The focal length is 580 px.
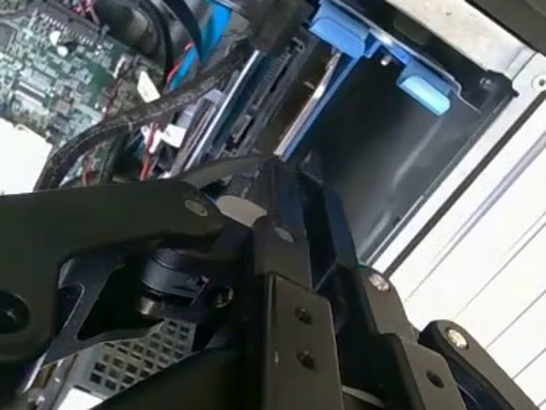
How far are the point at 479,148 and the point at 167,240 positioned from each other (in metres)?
0.110

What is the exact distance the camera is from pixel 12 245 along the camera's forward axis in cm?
7.9

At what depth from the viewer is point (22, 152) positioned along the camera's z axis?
0.331 meters

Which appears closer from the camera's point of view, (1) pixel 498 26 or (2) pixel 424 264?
(1) pixel 498 26

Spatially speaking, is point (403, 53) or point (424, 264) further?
point (424, 264)

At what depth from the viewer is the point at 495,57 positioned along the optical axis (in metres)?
0.157

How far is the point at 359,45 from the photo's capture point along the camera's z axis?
0.545 feet

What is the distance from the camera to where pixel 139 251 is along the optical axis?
0.099 m

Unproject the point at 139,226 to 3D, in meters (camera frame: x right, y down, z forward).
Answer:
(-0.023, 0.004, 0.098)

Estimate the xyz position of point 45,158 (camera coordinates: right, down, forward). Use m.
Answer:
(-0.130, -0.027, 0.332)

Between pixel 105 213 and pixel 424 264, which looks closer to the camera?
pixel 105 213

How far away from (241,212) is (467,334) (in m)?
0.055

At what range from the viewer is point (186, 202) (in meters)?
0.113

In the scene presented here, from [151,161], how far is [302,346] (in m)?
0.214

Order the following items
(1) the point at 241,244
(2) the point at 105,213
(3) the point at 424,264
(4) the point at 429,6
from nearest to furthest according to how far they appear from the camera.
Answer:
(2) the point at 105,213
(1) the point at 241,244
(4) the point at 429,6
(3) the point at 424,264

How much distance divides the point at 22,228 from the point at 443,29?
0.389ft

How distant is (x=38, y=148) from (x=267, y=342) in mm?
285

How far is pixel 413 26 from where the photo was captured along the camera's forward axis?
161 millimetres

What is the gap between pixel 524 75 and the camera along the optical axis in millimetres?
160

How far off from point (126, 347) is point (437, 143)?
0.521 feet

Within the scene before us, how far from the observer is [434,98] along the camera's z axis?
17.1 cm

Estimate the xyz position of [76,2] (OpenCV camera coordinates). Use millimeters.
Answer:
(-99, -102, 293)

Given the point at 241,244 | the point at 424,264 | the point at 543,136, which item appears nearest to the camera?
the point at 241,244
